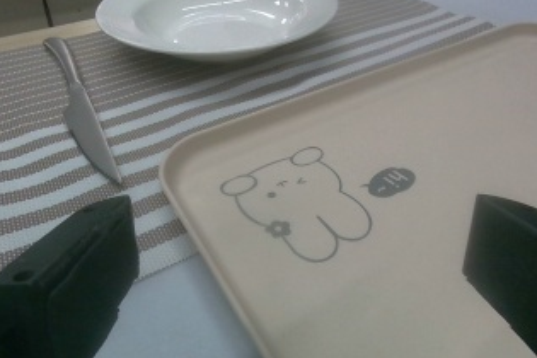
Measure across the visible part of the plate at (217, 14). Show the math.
Real size ≈ 18.7 cm
Edge pixels: (98, 22), (329, 22)
Apparent size = 329 − 98 = 231 px
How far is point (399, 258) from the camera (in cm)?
17.5
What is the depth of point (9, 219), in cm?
19.3
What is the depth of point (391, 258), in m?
0.175
